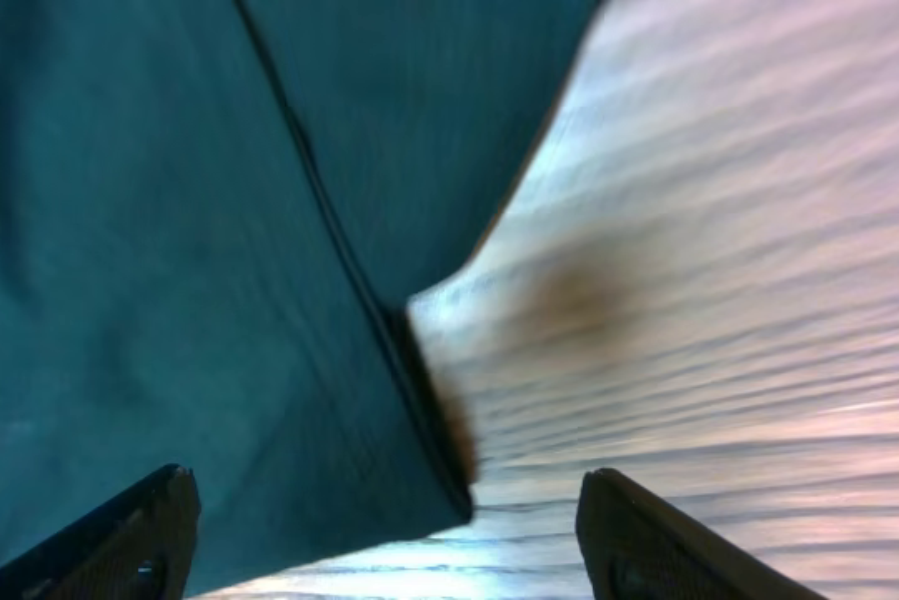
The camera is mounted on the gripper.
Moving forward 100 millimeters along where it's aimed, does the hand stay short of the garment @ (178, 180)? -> No.
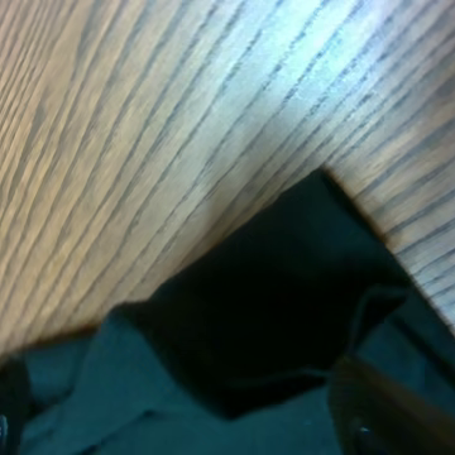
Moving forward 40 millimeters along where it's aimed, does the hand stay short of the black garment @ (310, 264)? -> Yes.
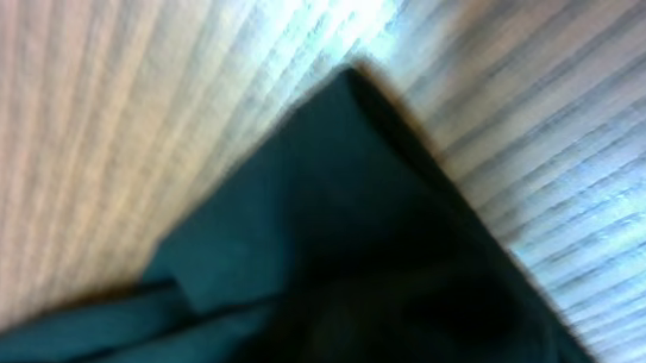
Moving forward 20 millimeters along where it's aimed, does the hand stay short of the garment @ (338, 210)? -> Yes.
